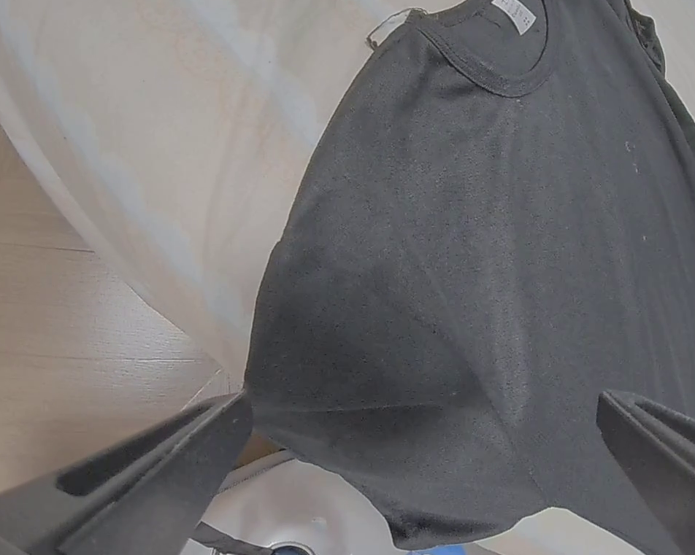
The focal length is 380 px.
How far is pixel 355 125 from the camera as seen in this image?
0.152 metres

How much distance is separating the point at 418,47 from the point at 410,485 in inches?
8.08

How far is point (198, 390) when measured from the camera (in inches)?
20.24

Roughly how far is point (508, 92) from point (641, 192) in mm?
150

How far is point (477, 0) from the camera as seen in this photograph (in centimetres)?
18.2

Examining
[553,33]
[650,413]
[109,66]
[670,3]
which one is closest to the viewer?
[650,413]

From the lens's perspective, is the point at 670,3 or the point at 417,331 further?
the point at 670,3

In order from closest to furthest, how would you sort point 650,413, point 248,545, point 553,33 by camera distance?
point 650,413, point 553,33, point 248,545

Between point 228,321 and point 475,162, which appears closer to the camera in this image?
point 228,321

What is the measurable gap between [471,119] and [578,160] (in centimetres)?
8.9

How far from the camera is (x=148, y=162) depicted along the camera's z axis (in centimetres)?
13.1

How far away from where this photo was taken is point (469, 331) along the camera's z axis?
160 mm

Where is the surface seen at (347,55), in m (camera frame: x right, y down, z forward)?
(-0.003, -0.100, 0.155)

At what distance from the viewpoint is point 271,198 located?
142 mm

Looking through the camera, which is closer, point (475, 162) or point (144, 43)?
point (144, 43)

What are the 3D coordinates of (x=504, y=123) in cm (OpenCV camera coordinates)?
(8.2, -8.2, 17.9)

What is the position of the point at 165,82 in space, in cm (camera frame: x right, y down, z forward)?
(-7.3, -7.1, 12.9)

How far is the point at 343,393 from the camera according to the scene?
148mm

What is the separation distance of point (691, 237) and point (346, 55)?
0.346 m

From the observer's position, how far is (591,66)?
0.715ft

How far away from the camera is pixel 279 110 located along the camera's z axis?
0.143 metres

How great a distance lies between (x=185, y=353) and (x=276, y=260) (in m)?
0.436

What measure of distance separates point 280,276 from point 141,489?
88 mm
